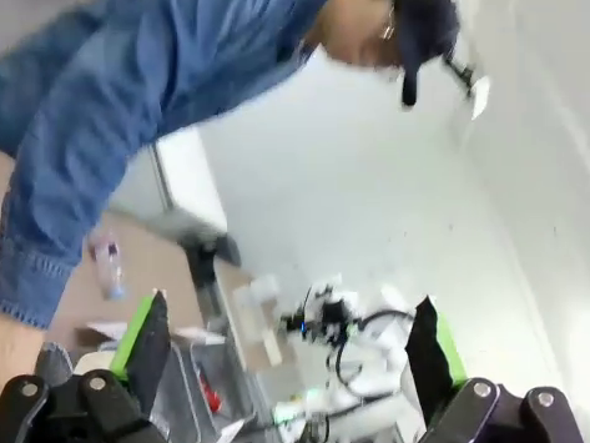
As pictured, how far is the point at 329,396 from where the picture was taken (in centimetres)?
209.3

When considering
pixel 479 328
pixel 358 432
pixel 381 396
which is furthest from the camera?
pixel 479 328

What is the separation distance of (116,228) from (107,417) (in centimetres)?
100.9

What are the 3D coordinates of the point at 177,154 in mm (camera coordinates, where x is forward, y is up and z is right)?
(1765, 270, -470)

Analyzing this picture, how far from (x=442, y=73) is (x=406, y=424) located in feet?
7.570

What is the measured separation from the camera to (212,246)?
357.7 centimetres

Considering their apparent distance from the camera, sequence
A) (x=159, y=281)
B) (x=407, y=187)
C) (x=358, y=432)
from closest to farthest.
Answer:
(x=159, y=281), (x=358, y=432), (x=407, y=187)

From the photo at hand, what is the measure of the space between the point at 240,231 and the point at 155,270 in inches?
109.33

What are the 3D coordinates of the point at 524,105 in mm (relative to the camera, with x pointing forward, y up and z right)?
(2355, 654, 1351)

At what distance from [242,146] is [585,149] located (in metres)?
2.238

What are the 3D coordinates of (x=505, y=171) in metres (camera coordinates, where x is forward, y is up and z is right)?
(2.945, 0.333, 1.489)

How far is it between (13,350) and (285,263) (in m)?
3.375

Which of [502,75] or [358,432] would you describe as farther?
[358,432]

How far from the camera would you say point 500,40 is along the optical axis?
2312 mm

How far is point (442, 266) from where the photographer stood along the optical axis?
3.399 m

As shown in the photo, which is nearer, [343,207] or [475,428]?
[475,428]

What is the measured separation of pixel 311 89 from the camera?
2.753 metres

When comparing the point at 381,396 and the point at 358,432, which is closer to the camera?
the point at 381,396

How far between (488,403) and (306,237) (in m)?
3.653

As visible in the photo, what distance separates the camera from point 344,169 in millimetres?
3732

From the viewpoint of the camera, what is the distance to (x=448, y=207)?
346.8 centimetres

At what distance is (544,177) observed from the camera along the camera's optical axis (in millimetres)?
2419

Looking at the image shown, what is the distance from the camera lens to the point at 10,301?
15.42 inches
